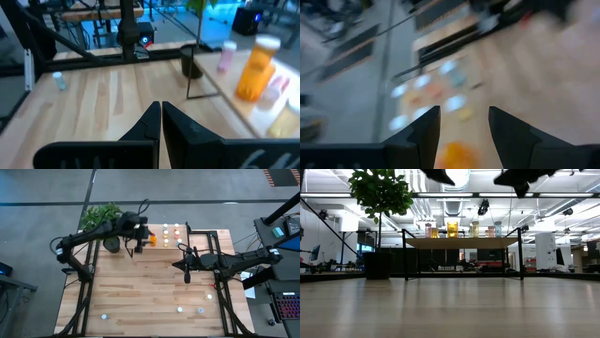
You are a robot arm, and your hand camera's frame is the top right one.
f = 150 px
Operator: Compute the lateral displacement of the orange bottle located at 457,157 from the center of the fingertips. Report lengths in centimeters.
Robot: left 0.2
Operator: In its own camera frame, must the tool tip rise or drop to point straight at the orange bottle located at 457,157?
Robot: down
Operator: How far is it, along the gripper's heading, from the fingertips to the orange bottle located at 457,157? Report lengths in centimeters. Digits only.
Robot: 6.9
